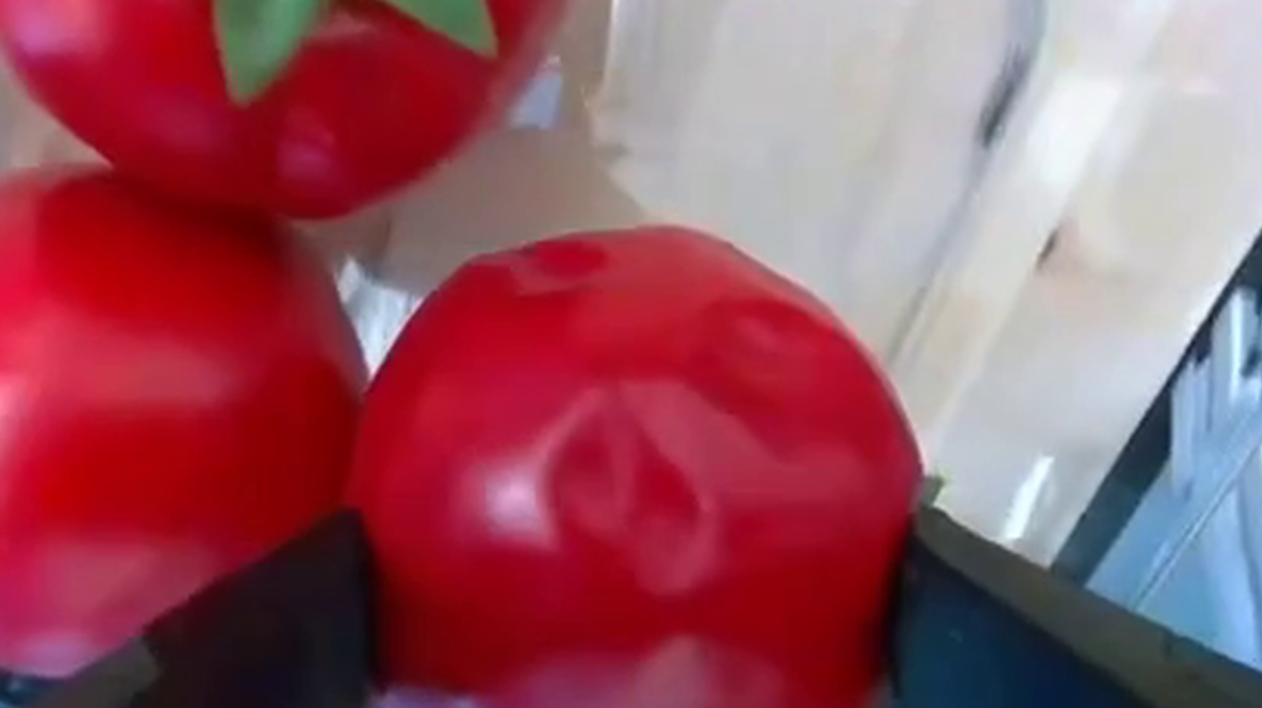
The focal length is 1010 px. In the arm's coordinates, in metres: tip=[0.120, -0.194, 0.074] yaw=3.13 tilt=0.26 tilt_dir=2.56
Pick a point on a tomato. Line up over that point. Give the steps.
Tomato: pixel (635, 517)
Spot straight below the gripper: (634, 559)
Offset right in the picture ≈ -0.006 m
Offset up in the picture ≈ 0.018 m
Picture right, in the arm's axes = (cos(yaw), sin(yaw)) = (cos(3.13), sin(3.13)) = (-1.000, 0.012)
Picture up, in the arm's axes = (-sin(yaw), cos(yaw)) = (-0.012, -1.000)
Move = offset right × picture right + offset up × picture up = -0.006 × (-1.000, 0.012) + 0.018 × (-0.012, -1.000) = (0.006, -0.018) m
Target = tip + move = (0.120, -0.194) + (0.006, -0.018) = (0.126, -0.212) m
Distance to move = √(0.006² + (-0.018)²) = 0.019 m
Already lined up (within 0.02 m)? 0.019 < 0.02, so yes
